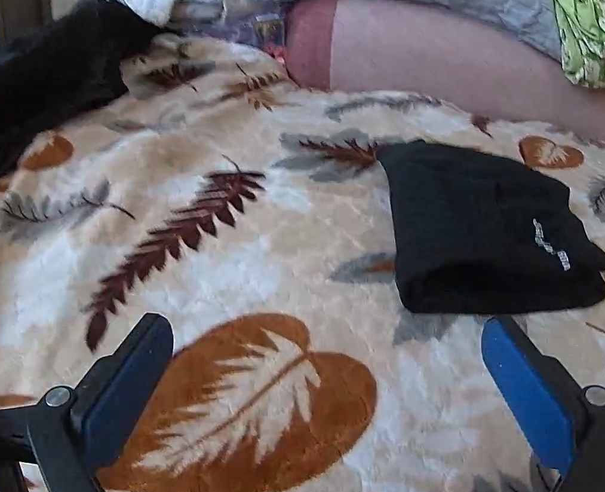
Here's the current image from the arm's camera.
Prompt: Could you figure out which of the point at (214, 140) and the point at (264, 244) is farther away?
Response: The point at (214, 140) is further away.

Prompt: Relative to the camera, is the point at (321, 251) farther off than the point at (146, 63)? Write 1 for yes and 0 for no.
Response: 0

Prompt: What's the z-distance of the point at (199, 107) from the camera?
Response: Its depth is about 0.449 m.

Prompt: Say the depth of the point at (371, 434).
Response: Maybe 0.175 m.

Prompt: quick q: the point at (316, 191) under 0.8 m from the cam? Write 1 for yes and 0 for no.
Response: 1

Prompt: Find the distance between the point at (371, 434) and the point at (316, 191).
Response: I get 0.227 m.

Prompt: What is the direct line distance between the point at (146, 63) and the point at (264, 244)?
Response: They're about 0.518 m apart.

